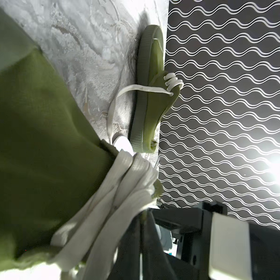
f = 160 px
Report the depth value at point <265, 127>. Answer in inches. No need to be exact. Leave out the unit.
23
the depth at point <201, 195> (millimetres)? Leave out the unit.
766
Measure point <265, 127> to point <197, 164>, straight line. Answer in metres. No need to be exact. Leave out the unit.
0.30
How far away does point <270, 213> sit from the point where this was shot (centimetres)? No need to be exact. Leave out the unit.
68
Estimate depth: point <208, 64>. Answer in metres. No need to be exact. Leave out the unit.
0.58
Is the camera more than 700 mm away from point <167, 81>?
no
